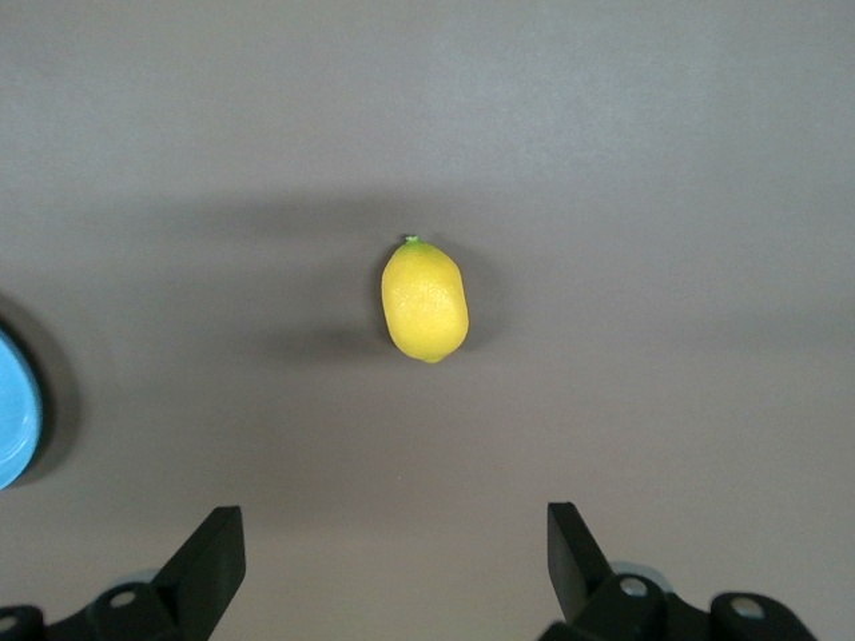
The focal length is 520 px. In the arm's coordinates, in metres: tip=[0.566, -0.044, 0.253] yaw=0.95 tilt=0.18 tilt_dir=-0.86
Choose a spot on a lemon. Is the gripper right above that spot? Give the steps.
Lemon: pixel (425, 310)
Going straight down, the gripper lands at: (424, 323)
Gap right in the image ~ 0.001 m
Gap up in the image ~ 0.009 m
Image right, in the arm's axes = (cos(yaw), sin(yaw)) = (cos(0.95), sin(0.95)) = (0.582, 0.813)
Image up, in the arm's axes = (-sin(yaw), cos(yaw)) = (-0.813, 0.582)
Move = gap right * image right + gap up * image up = 0.001 * (0.582, 0.813) + 0.009 * (-0.813, 0.582) = (-0.007, 0.006) m
Goal = tip + move = (0.566, -0.044) + (-0.007, 0.006) = (0.559, -0.038) m
Length of the move = sqrt((-0.007)**2 + 0.006**2) = 0.009 m
Lined up (within 0.02 m)? 0.009 < 0.02, so yes
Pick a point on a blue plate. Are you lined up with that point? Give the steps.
Blue plate: pixel (19, 386)
Going straight down, the gripper lands at: (424, 323)
Gap right in the image ~ -0.339 m
Gap up in the image ~ -0.066 m
Image right, in the arm's axes = (cos(yaw), sin(yaw)) = (cos(0.95), sin(0.95)) = (0.582, 0.813)
Image up, in the arm's axes = (-sin(yaw), cos(yaw)) = (-0.813, 0.582)
Move = gap right * image right + gap up * image up = -0.339 * (0.582, 0.813) + (-0.066) * (-0.813, 0.582) = (-0.144, -0.314) m
Goal = tip + move = (0.566, -0.044) + (-0.144, -0.314) = (0.422, -0.358) m
Length of the move = sqrt((-0.144)**2 + (-0.314)**2) = 0.345 m
Lined up (within 0.02 m)? 0.345 >= 0.02, so no
